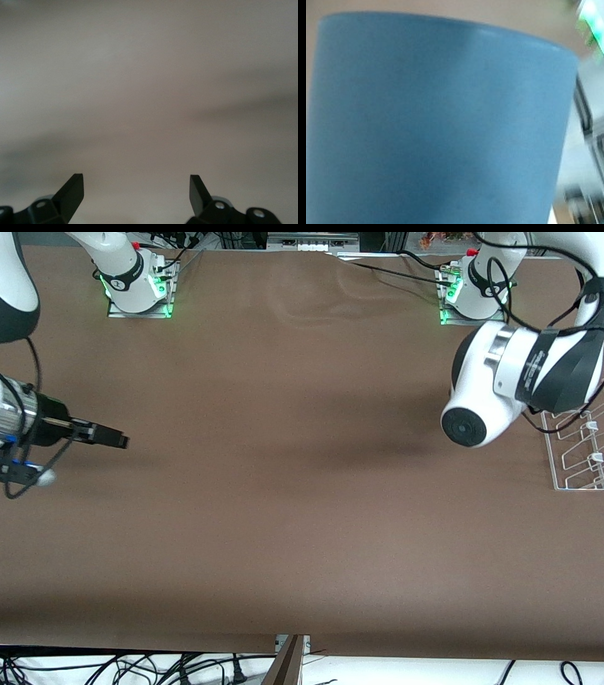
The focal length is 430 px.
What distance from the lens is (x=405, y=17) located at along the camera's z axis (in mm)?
85

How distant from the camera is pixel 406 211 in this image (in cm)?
9.1

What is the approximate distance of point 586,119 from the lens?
58.58 inches

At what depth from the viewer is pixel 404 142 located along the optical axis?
89mm

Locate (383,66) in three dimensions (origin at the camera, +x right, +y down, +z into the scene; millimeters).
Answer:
(-15, -9, 87)

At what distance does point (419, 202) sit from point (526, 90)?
0.109 feet

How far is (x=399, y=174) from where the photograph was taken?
0.09 metres

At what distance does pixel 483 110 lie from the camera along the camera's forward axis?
9.0cm

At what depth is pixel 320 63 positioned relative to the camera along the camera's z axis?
0.10 metres

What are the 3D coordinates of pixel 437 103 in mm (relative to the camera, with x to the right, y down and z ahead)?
(-4, -2, 87)

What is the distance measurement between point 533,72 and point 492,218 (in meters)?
0.03

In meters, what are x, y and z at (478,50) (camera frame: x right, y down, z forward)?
(0.005, -0.013, 0.087)

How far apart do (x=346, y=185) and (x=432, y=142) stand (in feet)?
0.07

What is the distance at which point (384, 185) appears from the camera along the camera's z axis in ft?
0.30

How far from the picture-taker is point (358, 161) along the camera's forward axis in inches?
3.61

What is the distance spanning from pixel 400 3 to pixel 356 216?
1.528ft

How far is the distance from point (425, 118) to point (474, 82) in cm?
1.2
